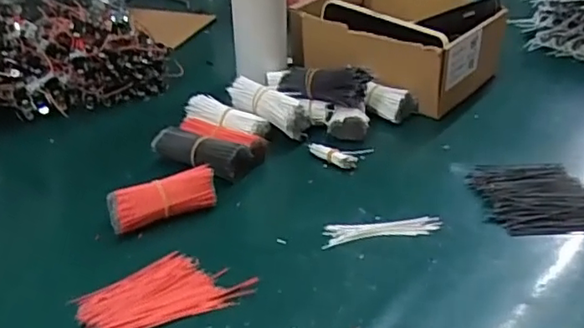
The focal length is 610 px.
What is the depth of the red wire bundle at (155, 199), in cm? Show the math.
Edges: (109, 215), (214, 183)
Actual size: about 9.3 cm
Size in pixels = sqrt((214 - 109)^2 + (215 - 183)^2) = 110 px
Depth = focal length * actual size / size in pixels = 610 * 9.3 / 110 = 51.6 cm
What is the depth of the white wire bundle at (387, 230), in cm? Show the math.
Edges: (323, 235), (440, 218)
Actual size: about 9.8 cm
Size in pixels = sqrt((440 - 323)^2 + (235 - 218)^2) = 118 px
Depth = focal length * actual size / size in pixels = 610 * 9.8 / 118 = 50.7 cm
